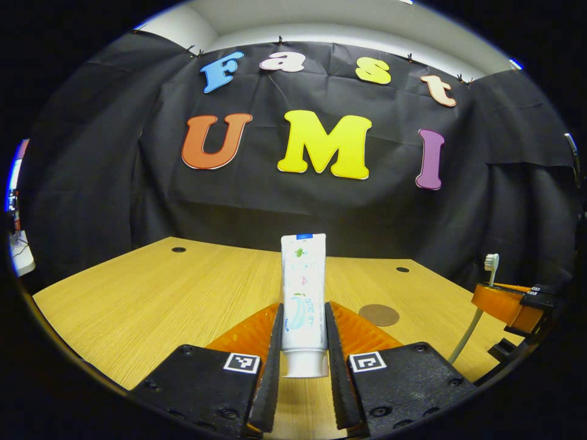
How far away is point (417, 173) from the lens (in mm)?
641

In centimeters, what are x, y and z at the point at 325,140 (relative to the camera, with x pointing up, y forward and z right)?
(32.8, 64.5, 11.2)

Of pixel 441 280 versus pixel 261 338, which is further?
pixel 441 280

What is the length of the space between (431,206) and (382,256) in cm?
31.3

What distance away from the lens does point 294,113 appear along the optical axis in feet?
2.088

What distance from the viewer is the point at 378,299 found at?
0.395m

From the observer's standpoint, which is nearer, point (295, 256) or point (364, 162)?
point (295, 256)

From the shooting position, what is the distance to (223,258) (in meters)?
0.566

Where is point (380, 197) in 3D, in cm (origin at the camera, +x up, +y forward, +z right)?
(9.5, 66.2, 31.5)

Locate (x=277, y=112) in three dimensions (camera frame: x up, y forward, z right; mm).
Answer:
(466, 643, -66)

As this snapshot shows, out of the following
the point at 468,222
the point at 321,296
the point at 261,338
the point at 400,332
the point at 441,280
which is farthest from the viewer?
the point at 468,222

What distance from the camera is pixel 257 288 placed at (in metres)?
0.416

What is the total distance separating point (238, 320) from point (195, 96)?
955 millimetres

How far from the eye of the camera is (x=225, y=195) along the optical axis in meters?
0.671

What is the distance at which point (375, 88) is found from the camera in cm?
61.6

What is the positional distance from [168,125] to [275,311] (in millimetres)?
915

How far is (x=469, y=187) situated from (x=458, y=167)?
0.378 feet

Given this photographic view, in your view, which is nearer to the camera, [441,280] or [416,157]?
[441,280]

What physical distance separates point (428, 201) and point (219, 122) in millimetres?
912

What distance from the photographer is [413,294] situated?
0.407 meters

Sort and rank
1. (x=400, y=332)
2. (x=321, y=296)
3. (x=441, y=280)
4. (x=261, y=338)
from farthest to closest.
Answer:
(x=441, y=280) > (x=400, y=332) > (x=321, y=296) > (x=261, y=338)

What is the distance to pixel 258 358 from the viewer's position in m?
0.064

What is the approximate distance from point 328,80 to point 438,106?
0.568 m
